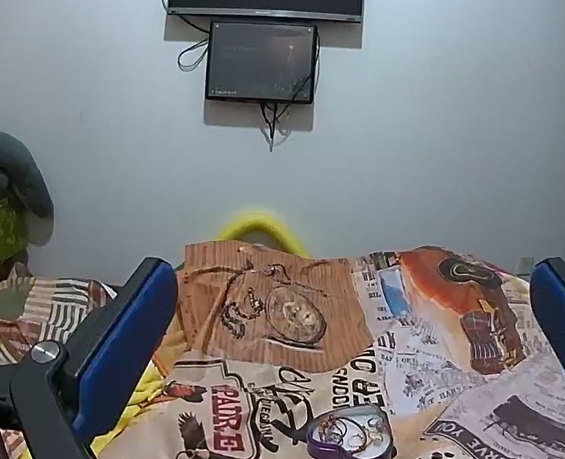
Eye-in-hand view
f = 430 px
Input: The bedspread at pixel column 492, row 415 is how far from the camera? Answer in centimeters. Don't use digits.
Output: forty-five centimetres
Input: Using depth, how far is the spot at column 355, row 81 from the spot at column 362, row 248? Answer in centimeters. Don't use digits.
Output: sixty-six centimetres
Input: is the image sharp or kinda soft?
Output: a bit soft and grainy
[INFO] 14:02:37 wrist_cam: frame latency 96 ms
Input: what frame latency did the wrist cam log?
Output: 96 ms
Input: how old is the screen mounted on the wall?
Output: Can't tell its age from a photo.
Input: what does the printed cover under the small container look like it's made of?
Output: It looks like printed fabric.
